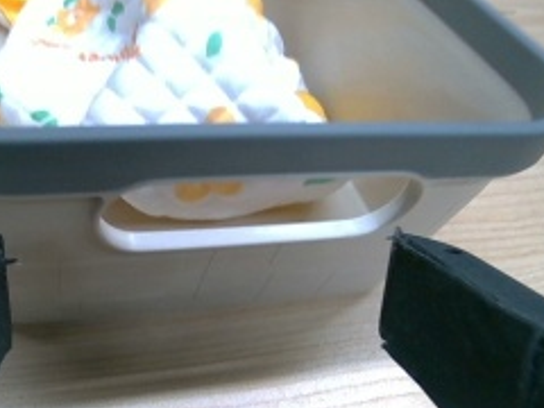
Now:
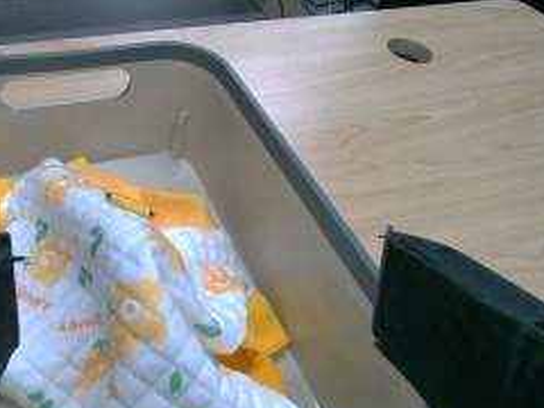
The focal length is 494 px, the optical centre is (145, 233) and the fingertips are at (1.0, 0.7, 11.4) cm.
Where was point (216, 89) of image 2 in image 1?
out of view
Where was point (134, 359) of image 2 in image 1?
[166, 14]
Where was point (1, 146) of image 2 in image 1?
out of view
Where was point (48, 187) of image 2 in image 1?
out of view
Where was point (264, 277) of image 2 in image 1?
[317, 84]
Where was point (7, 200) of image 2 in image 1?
out of view
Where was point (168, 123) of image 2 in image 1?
out of view
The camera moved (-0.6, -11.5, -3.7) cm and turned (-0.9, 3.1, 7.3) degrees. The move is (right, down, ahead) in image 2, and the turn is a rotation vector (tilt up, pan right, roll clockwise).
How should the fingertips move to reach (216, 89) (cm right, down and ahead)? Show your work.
In image 1: out of view, so can't triangulate
Depth by eye ≈ 31.4 cm
Right of the camera = (x - centre x) × depth / focal length = (216 - 145) × 31.4 / 494 = 4.5 cm
Down from the camera = (y - centre y) × depth / focal length = (89 - 233) × 31.4 / 494 = -9.2 cm
Offset = (right, down, depth) - fingertips = (4.5, -9.2, 31.4) - (1.0, 0.7, 11.4) = (3.5, -9.9, 20.0) cm
Between the fingers? no
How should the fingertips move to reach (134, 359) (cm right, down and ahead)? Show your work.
In image 1: (166, 14)
Lens distortion: small
Without the rotation = (166, 14) rotated by (0.9, -3.1, -7.3) degrees = (111, 5)
Disparity in y = 5 - 359 = -354 px
Pixels from centre = 5 - 233 = -228 px
Depth = (focal length × move down - pixels from centre × move ahead) / disparity = (494 × (-11.5) - (-228) × (-3.7)) / (-354) = (-5681 - 843.6) / (-354) = -6524.6 / (-354) = 18.4 cm
Right of the camera = (x - centre x) × depth / focal length = (134 - 145) × 18.4 / 494 = -0.4 cm
Down from the camera = (y - centre y) × depth / focal length = (359 - 233) × 18.4 / 494 = 4.7 cm
Offset = (right, down, depth) - fingertips = (-0.4, 4.7, 18.4) - (1.0, 0.7, 11.4) = (-1.4, 4.0, 7.0) cm
Between the fingers? no
